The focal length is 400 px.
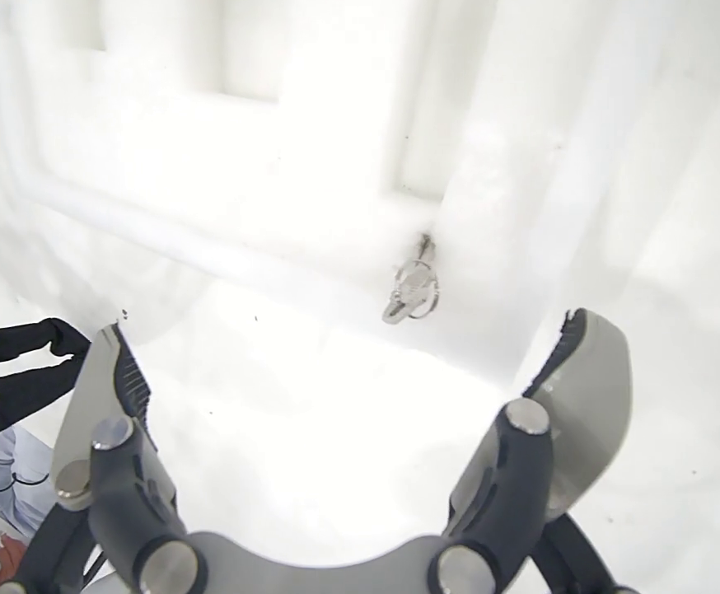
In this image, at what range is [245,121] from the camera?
164mm

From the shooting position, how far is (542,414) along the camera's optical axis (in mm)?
85

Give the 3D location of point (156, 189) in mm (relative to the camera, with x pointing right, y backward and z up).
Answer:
(-104, -194, 55)

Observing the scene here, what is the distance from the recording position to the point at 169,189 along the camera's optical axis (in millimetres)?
190

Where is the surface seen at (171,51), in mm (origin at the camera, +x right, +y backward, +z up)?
(-82, -164, 107)

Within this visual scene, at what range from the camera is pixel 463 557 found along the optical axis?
2.33 inches

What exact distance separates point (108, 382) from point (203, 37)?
14.4 cm

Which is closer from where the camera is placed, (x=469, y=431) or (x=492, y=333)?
(x=492, y=333)

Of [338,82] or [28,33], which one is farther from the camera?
[28,33]

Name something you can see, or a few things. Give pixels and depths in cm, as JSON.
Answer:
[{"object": "foam tray", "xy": [312, 149], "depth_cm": 15.6}, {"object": "lock", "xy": [417, 286], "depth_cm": 15.5}]

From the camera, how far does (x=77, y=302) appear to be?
328mm

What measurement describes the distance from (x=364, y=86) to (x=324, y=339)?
0.451ft

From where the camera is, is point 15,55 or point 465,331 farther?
point 15,55

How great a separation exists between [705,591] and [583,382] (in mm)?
215

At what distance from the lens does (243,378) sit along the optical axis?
27.6 cm

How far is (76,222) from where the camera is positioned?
286 mm

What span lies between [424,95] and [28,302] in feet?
1.407

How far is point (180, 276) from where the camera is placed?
261 millimetres
